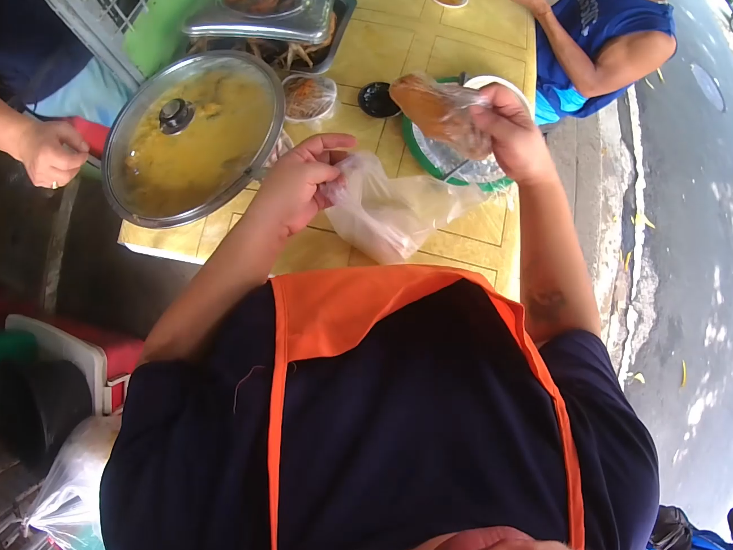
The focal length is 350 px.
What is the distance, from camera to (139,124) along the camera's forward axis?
477mm

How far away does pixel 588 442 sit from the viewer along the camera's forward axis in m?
0.17

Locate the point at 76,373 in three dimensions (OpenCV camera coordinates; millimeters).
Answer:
(-875, 255, 737)

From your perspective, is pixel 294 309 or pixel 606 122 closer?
pixel 294 309

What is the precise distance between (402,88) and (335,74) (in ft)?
1.17

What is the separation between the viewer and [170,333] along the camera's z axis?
1.011 ft

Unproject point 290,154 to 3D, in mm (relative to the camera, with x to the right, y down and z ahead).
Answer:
(-81, -128, 350)

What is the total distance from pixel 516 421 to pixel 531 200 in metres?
0.25

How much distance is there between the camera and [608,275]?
60.24 inches

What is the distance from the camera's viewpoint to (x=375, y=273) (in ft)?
1.01

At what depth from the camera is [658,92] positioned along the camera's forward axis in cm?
163.8

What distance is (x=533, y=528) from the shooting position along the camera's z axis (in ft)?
0.44

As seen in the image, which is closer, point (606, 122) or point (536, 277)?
point (536, 277)

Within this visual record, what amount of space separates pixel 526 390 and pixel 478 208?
439 millimetres

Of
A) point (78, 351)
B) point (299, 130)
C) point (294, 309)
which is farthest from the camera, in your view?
point (78, 351)

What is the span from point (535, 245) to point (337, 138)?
0.803 feet

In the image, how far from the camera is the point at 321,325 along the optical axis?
0.26m

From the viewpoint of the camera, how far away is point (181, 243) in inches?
20.92

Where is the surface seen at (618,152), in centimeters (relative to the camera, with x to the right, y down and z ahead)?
(143.5, -76.7, 156.3)

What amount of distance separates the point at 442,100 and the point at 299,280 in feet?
0.77

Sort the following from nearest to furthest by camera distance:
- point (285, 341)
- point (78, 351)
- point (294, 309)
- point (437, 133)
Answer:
point (285, 341), point (294, 309), point (437, 133), point (78, 351)

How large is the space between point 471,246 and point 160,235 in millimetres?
548

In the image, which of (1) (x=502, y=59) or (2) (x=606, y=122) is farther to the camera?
(2) (x=606, y=122)
